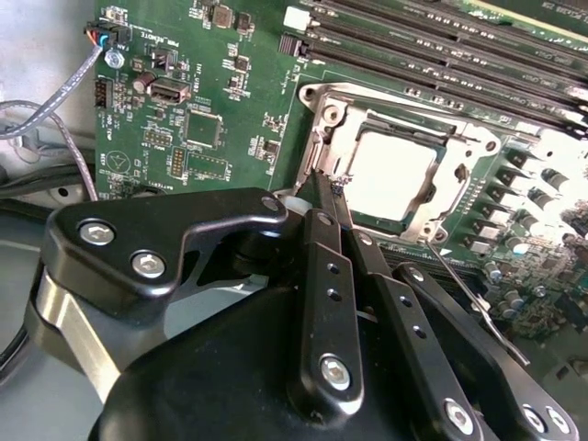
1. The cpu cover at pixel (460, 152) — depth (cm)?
17.0
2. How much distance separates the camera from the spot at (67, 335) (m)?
0.073
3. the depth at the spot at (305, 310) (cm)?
7.6
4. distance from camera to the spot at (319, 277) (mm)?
87
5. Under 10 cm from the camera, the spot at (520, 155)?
nope
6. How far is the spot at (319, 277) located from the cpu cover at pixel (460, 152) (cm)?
11.9
